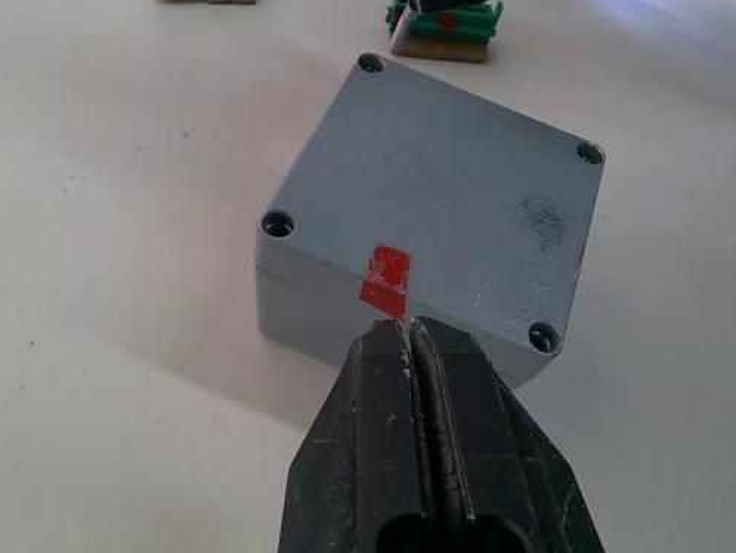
What depth does the camera see the spot at (280,407) at? [mm]

172

From the camera's point of view, is the spot at (246,389) or the lid @ (439,213) farther away? (Use unknown if it's out of view.)

spot at (246,389)

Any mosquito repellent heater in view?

no

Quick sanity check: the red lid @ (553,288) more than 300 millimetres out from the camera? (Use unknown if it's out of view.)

unknown

Let me know the depth of the spot at (556,342). [mm]

137

